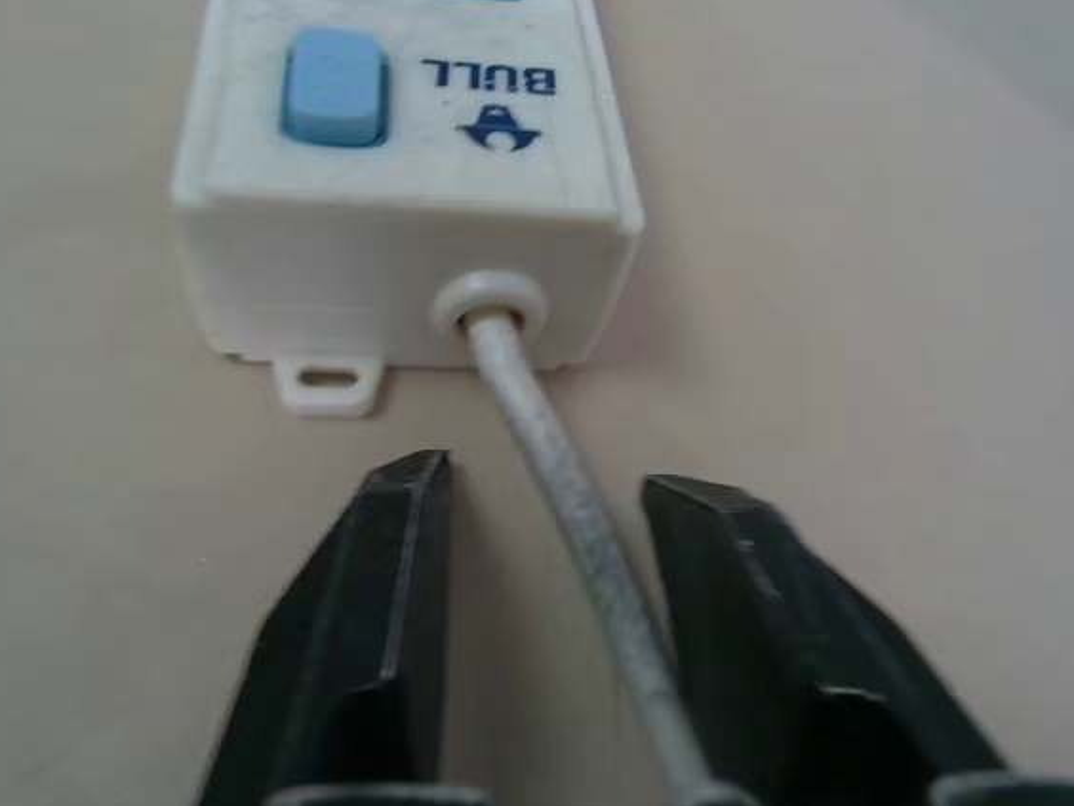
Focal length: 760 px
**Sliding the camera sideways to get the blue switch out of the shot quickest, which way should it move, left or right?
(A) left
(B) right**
B

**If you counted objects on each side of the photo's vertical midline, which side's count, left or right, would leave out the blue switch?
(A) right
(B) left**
A

